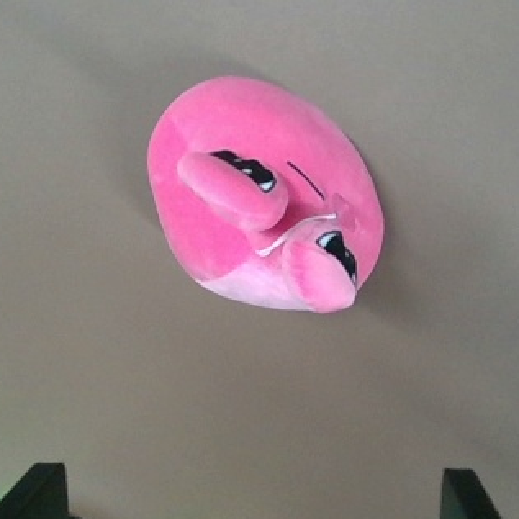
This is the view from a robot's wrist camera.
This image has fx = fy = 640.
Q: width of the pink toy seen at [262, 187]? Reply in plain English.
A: The pink toy seen at [262, 187]: about 16.8 centimetres.
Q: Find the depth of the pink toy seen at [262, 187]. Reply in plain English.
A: About 33.8 centimetres.
